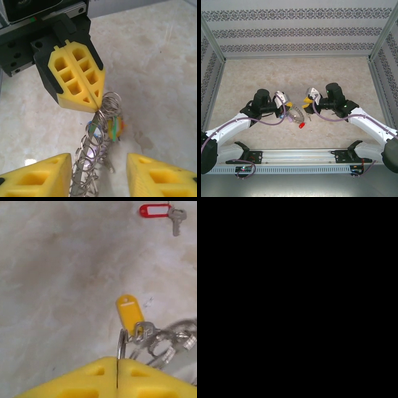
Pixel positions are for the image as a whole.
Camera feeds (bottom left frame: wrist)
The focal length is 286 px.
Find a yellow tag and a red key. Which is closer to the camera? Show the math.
Yellow tag: at (127, 309), depth ≈ 29.7 cm
Red key: at (160, 211), depth ≈ 39.4 cm
Comparison: 29.7 < 39.4
Answer: yellow tag
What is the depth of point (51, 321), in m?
0.290
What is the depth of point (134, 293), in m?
0.311
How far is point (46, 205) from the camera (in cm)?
41.1
